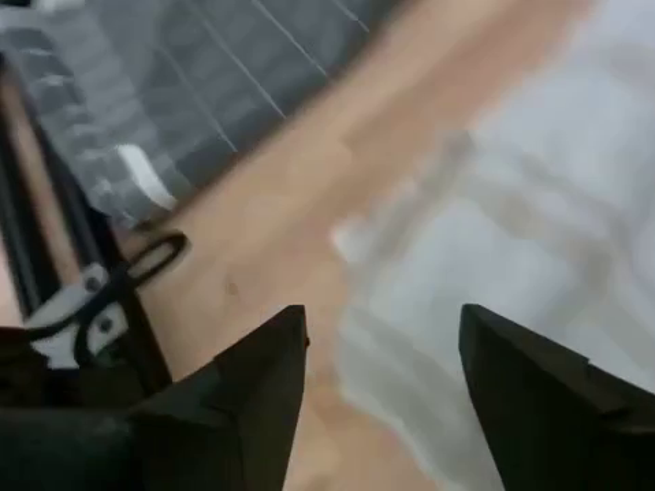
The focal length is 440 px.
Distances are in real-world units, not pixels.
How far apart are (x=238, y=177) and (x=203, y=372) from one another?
0.22 metres

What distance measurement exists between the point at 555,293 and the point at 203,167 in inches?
8.00

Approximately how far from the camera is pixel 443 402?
8.00 inches

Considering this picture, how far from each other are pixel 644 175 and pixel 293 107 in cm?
18.5

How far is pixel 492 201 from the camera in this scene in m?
0.22

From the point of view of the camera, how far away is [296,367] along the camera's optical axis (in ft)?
0.30

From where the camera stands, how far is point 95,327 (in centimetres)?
25.6

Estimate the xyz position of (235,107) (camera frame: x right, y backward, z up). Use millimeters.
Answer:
(-56, -268, 84)

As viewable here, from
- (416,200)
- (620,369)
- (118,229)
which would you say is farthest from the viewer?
(118,229)

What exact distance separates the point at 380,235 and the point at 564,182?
9.1cm

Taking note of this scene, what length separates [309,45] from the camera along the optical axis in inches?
10.55

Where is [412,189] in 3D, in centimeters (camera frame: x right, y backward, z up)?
(4.5, -23.4, 3.0)

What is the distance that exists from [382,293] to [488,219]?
6.4cm

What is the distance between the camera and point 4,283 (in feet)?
1.06

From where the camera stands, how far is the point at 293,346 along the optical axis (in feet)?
0.28

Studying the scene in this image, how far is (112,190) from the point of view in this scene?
10.49 inches

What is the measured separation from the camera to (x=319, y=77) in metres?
0.26

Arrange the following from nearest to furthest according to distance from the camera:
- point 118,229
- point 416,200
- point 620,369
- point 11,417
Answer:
point 11,417
point 620,369
point 416,200
point 118,229

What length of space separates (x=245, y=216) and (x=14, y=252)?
0.577ft

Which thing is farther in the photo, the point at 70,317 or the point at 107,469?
the point at 70,317

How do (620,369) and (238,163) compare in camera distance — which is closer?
(620,369)

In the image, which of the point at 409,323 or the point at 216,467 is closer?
the point at 216,467

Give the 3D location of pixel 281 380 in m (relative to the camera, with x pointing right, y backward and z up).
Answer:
(-0.008, -0.079, -0.024)
